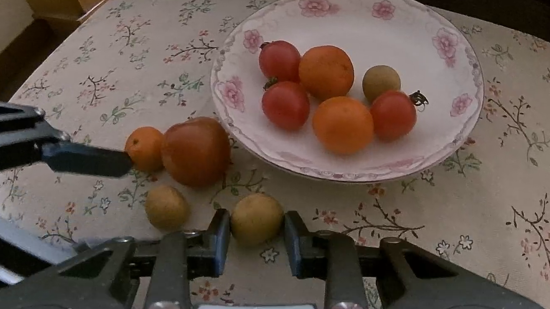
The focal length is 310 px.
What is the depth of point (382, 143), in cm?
17.5
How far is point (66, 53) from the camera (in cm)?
34.5
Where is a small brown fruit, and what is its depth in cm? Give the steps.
Location: (257, 220)
Opposite edges: (244, 197), (268, 241)
Size in pixels = √((268 − 244)² + (241 − 197)²) = 50 px
Physical size ≈ 2.4 cm
Distance = focal length × physical size ÷ size in pixels = 310 × 2.4 ÷ 50 = 14.9 cm
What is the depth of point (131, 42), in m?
0.318
